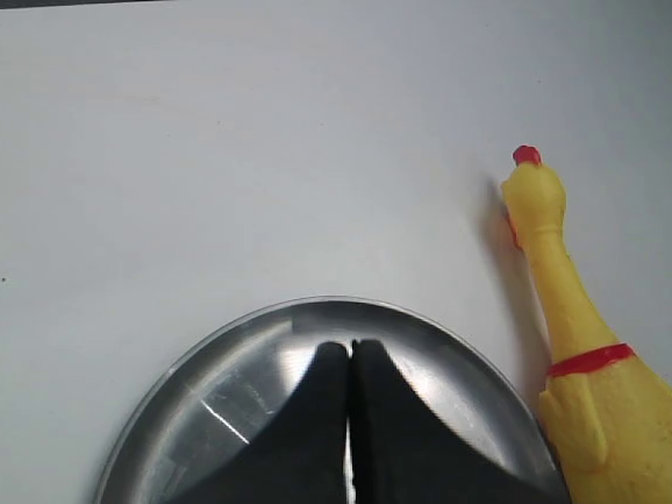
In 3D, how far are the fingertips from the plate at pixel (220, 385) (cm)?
21.5 cm.
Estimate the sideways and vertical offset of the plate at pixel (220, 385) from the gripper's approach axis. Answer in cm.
Left 7.1 cm; down 10.9 cm.
